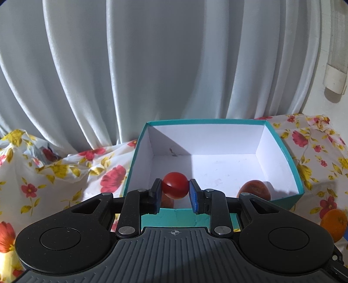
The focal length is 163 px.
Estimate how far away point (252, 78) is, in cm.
41.8
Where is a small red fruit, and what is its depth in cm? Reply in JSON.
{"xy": [175, 185], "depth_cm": 13.7}
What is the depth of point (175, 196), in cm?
13.8
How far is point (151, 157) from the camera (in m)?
0.398
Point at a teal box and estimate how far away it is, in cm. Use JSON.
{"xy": [280, 141], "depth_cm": 28.0}
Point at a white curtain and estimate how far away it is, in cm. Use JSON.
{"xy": [152, 65], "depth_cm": 34.8}
